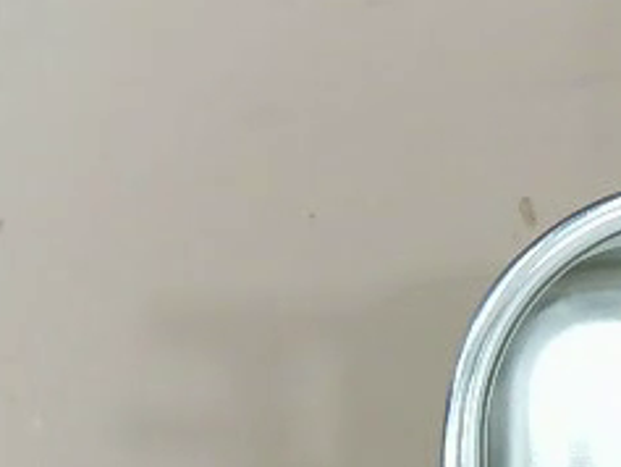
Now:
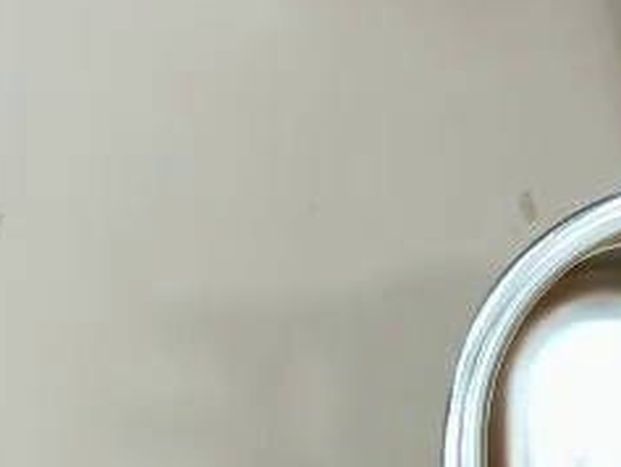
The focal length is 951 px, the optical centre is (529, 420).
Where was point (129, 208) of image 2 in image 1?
[131, 212]
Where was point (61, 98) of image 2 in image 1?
[63, 102]
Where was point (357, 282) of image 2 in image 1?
[358, 286]
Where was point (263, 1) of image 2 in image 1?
[264, 6]
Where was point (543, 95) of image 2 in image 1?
[544, 100]
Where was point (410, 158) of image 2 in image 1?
[411, 163]
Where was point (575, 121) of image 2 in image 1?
[575, 127]
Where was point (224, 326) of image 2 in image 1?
[225, 330]
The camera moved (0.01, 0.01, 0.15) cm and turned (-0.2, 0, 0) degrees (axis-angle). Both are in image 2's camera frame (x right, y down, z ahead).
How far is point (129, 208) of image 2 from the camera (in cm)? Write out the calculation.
Match in image 1: (131, 212)
Lens distortion: too large to triangulate
Estimated depth ≈ 30.3 cm
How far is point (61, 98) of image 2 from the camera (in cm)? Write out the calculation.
Match in image 1: (63, 102)
Lens distortion: too large to triangulate
Estimated depth ≈ 30.0 cm
